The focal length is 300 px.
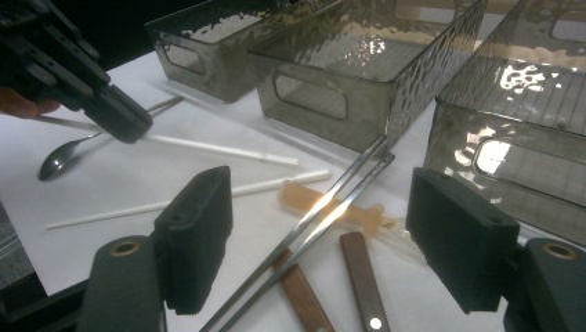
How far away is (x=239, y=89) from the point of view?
37.4 centimetres

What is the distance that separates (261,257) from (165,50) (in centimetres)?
32.2

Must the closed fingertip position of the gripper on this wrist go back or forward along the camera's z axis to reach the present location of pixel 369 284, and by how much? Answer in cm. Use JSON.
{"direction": "forward", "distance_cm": 6.7}

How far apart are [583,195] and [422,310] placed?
0.149m

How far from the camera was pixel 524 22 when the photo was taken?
0.343 meters

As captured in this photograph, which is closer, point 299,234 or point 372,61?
point 299,234

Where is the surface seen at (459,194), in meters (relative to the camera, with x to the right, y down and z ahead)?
(0.045, 0.008, 0.080)

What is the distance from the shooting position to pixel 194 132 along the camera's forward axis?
0.339m

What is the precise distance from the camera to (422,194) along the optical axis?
9.0 cm

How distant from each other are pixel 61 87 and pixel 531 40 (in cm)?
46.6

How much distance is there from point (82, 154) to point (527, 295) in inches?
15.53

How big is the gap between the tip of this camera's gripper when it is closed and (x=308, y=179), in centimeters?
15.0

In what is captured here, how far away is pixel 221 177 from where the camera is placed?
0.088 m

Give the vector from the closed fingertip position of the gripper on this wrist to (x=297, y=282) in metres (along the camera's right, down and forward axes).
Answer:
(-0.006, 0.065, 0.072)

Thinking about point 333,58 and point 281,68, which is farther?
point 333,58

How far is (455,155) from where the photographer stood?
0.207m

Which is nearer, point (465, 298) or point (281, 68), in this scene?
point (465, 298)

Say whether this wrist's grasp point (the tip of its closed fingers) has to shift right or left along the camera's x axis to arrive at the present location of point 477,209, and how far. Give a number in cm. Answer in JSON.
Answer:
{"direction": "right", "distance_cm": 3.6}

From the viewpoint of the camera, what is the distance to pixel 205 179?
0.088 meters

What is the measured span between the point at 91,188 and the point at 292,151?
7.76 inches

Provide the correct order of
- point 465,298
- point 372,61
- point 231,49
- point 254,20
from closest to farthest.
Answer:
point 465,298, point 231,49, point 372,61, point 254,20

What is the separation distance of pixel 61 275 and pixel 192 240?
22.5 cm

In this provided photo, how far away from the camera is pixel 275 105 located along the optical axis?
319 mm

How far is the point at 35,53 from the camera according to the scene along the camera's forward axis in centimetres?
18.8

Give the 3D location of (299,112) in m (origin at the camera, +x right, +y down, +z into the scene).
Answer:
(0.007, -0.053, 0.300)

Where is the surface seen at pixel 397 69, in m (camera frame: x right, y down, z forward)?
(0.134, -0.123, 0.384)

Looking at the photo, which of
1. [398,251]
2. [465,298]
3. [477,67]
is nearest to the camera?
[465,298]
